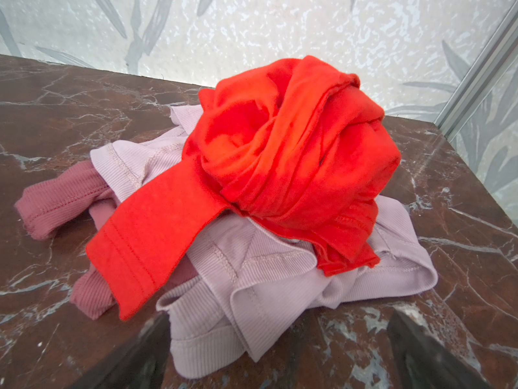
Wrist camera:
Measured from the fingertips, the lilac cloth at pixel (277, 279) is 3.5 centimeters away.
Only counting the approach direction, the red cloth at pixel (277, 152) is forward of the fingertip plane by 5.0 centimeters.
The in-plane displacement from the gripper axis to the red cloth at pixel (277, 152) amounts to 0.2 centimeters right and 5.5 centimeters up.
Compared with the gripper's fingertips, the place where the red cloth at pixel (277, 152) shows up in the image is higher.
